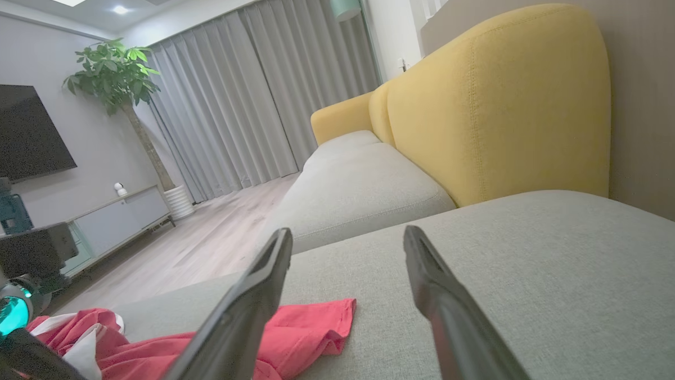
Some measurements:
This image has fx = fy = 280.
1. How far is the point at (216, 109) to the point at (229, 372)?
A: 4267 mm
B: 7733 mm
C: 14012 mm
A
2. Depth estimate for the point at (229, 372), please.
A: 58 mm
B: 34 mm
A
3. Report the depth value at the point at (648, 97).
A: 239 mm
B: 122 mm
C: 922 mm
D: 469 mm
D
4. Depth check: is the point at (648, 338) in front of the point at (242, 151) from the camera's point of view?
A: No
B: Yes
B
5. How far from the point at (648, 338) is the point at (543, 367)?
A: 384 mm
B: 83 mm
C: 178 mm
B
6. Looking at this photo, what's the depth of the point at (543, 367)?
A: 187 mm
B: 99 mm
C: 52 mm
A
